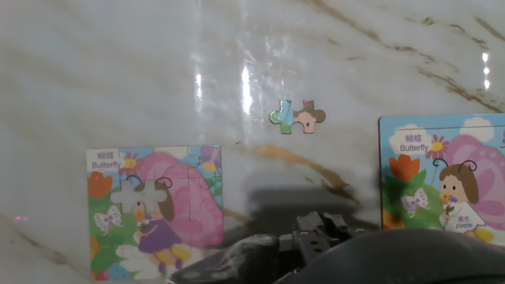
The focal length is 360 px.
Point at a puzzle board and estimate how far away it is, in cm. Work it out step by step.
Location: (155, 185)
Edge pixels: (89, 215), (221, 210)
Apparent size = √((221 - 89)² + (215 - 210)²) = 132 px
Physical size ≈ 11.9 cm
Depth = focal length · physical size / apparent size = 360 · 11.9 / 132 = 32.5 cm
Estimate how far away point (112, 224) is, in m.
0.326
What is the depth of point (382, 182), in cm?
33.0
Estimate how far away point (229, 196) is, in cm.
32.9
